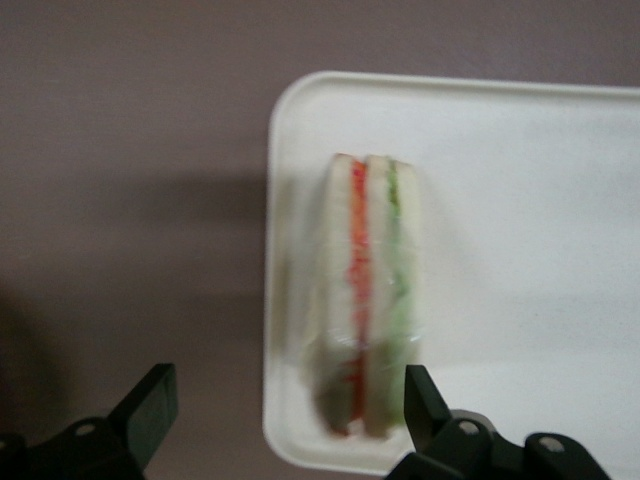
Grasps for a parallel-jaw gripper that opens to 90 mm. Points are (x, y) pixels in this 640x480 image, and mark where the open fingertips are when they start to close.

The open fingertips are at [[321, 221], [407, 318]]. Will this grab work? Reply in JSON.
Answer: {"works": false, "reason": "finger_hits_object"}

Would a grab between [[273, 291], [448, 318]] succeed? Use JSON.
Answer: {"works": true}

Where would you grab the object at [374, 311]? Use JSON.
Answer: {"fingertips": [[289, 279], [436, 298]]}

